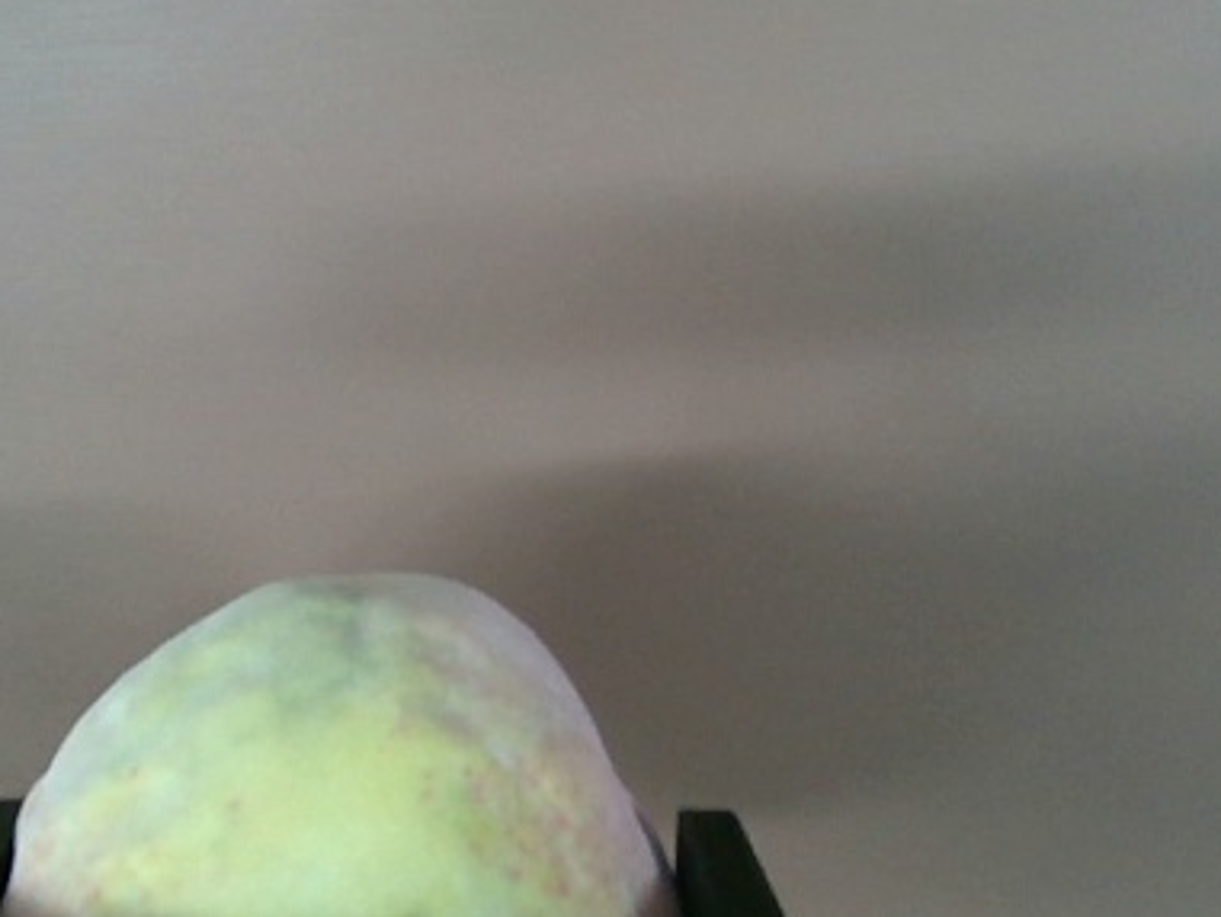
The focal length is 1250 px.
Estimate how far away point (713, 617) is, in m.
0.263
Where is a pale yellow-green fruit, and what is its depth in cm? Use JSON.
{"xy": [341, 892], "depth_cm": 11.4}
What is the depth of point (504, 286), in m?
0.251
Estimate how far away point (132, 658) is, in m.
0.272
